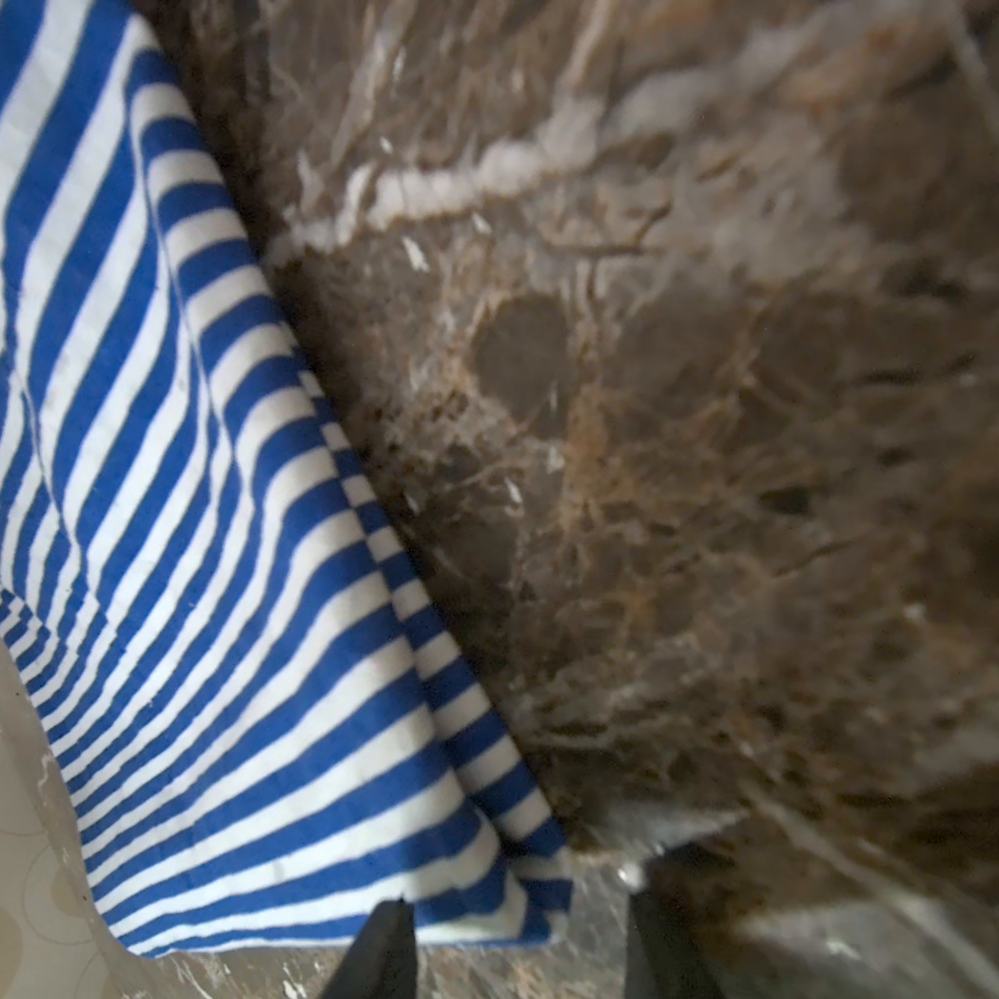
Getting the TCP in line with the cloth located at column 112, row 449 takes 3.4 inches left and 1.9 inches up.
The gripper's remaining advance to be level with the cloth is 2.6 inches.
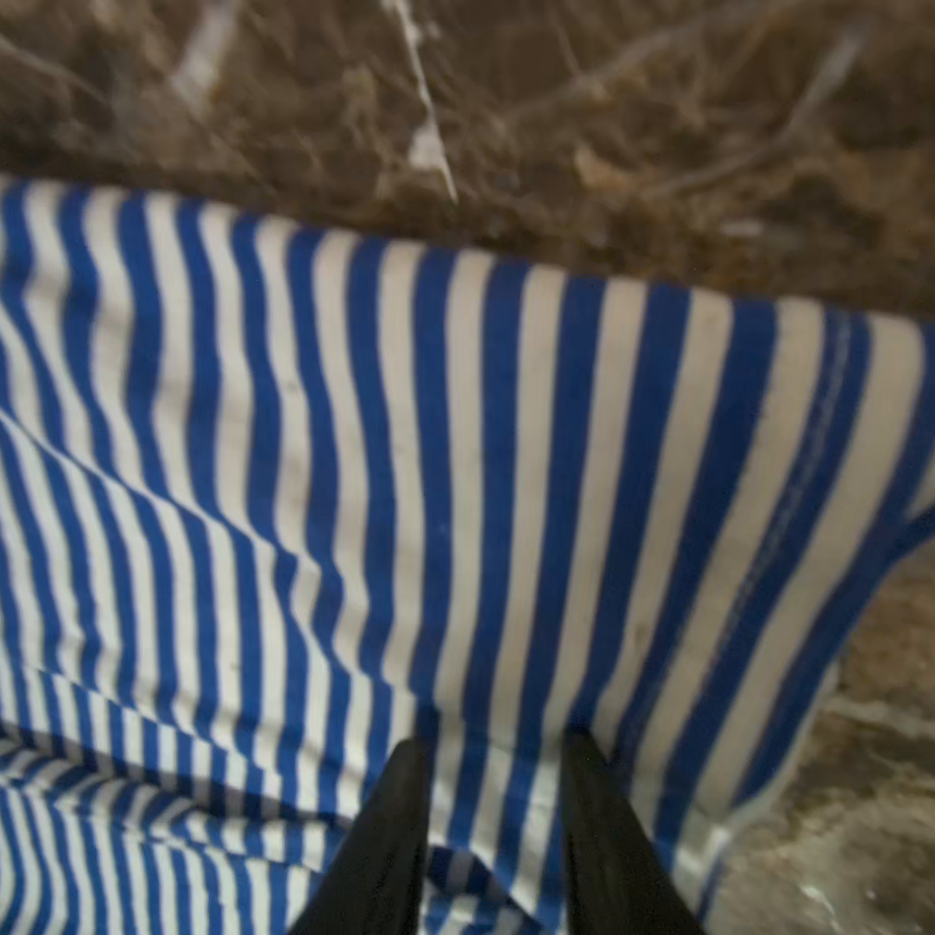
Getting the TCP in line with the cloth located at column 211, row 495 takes 2.0 inches left and 1.7 inches up.
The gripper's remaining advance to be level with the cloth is 0.7 inches.
